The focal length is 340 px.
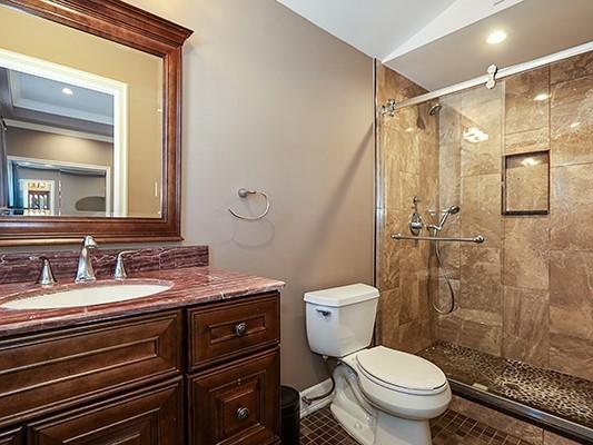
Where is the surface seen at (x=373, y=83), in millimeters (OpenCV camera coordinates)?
(564, -1016, 2470)

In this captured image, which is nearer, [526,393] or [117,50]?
[117,50]

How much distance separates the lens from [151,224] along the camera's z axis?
144 cm

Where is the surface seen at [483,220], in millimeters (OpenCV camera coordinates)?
(1516, -14, 2728)

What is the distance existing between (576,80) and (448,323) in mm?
2023

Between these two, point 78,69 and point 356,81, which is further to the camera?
point 356,81

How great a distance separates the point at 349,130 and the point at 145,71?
1336mm

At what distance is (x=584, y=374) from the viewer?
226 cm

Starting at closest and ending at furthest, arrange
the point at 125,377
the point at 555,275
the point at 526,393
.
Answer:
the point at 125,377, the point at 526,393, the point at 555,275

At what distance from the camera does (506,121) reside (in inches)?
104

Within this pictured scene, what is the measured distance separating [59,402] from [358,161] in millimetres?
2066

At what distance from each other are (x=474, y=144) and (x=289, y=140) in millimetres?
1748

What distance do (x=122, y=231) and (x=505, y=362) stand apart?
2754 millimetres

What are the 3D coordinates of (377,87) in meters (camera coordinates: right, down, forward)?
(0.60, -1.00, 2.49)

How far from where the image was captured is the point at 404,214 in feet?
8.81

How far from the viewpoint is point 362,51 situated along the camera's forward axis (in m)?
2.36

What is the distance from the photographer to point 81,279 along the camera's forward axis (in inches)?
46.9

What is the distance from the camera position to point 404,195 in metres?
2.68

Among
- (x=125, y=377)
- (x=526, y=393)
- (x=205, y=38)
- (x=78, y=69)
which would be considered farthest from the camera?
(x=526, y=393)

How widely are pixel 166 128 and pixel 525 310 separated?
275cm

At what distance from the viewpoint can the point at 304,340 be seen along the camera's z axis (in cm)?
202

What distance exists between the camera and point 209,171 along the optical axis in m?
1.61
